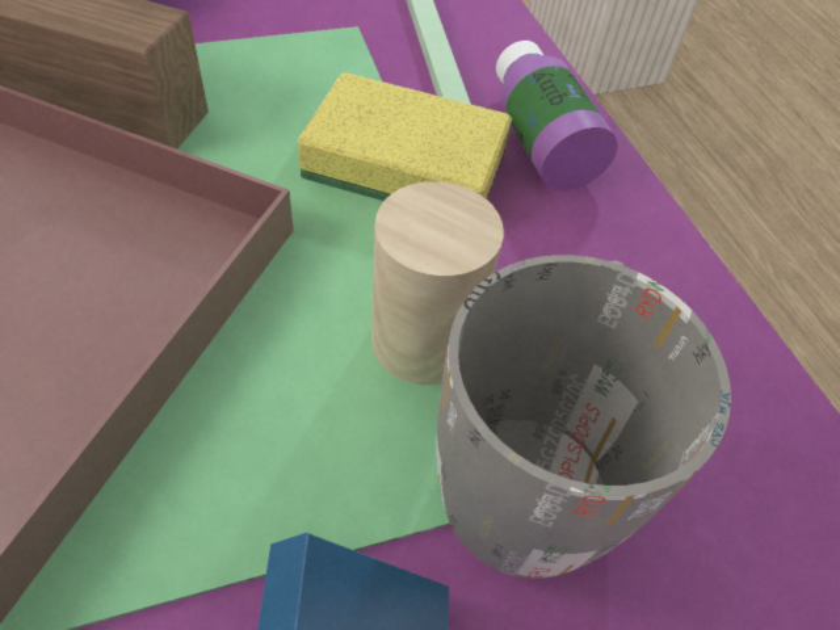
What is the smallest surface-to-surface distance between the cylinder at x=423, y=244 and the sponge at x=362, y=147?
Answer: around 2.2 inches
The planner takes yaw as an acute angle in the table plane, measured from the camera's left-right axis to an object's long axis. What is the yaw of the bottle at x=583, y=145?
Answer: around 73°
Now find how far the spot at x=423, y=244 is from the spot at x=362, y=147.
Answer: around 5.1 inches
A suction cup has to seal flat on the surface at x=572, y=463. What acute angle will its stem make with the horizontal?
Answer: around 90°
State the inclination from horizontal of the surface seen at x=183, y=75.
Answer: around 90°
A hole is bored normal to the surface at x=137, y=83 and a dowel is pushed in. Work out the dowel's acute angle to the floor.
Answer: around 0°
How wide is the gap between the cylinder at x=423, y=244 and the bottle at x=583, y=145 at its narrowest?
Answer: around 3.9 inches
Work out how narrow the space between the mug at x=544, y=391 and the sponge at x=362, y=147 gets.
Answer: around 3.9 inches
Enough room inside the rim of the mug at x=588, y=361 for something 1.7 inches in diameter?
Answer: yes
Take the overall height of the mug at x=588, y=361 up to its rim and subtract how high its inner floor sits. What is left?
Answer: around 3.9 inches
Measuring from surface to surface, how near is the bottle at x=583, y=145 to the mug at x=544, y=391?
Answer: around 4.7 inches
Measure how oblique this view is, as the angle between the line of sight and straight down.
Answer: around 37°
